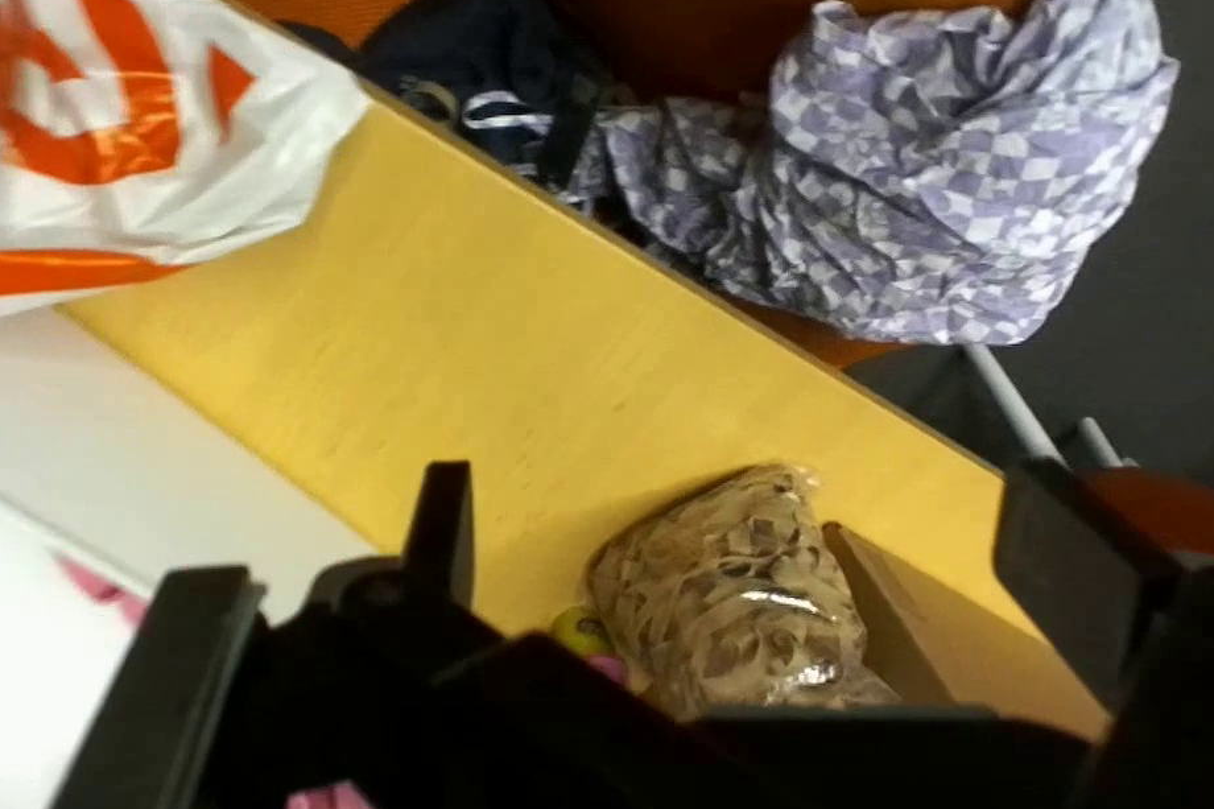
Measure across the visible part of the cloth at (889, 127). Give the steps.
True span ≈ 21.2 cm
Opposite edges: (844, 2), (968, 341)
Apparent span = √((968 − 844)² + (341 − 2)²) = 361 px
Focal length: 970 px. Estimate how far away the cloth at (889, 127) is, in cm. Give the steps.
Distance from the camera = focal length × true span ÷ apparent span = 970 × 21.2 ÷ 361 = 57.0 cm
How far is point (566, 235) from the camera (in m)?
0.547
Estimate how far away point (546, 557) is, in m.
0.690
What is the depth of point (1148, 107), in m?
0.491
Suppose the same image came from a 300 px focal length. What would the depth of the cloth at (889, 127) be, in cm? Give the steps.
Distance from the camera = focal length × true span ÷ apparent span = 300 × 21.2 ÷ 361 = 17.6 cm
